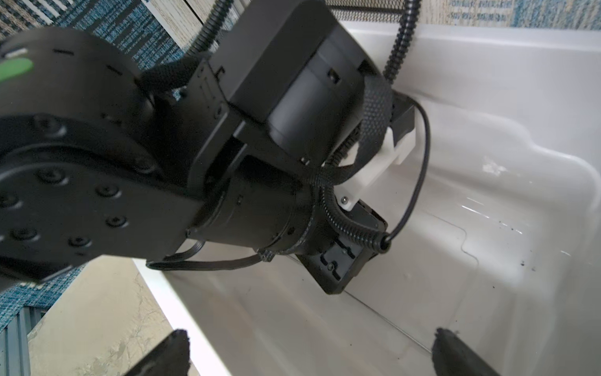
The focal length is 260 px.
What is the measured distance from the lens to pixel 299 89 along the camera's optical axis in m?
0.12

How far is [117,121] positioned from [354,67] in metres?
0.09

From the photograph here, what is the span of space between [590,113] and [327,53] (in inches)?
5.41

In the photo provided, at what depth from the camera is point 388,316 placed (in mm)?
257

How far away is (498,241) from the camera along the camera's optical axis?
24.4 cm

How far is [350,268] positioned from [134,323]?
37.9 cm

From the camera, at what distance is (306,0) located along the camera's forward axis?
98mm

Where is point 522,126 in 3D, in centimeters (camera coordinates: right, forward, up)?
(13.9, 16.1, 3.6)

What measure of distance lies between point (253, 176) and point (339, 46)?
6.7 centimetres

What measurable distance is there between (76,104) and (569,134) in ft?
0.74

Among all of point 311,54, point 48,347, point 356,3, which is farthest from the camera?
point 48,347

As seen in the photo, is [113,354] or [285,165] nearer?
[285,165]

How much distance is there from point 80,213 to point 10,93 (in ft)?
0.12

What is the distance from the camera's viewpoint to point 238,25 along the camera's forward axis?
0.387ft

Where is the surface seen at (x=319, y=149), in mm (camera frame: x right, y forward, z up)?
(9, 129, 17)

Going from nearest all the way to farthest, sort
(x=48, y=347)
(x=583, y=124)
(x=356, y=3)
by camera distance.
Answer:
(x=583, y=124), (x=356, y=3), (x=48, y=347)

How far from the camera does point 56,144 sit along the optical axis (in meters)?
0.08

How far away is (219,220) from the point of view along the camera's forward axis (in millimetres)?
129

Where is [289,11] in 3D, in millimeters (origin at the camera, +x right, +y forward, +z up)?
(-4, 99, 60)

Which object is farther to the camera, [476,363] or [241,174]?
[241,174]

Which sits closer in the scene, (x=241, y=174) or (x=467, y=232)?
(x=241, y=174)

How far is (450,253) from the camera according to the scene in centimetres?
25.8

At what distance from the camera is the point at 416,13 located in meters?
0.13
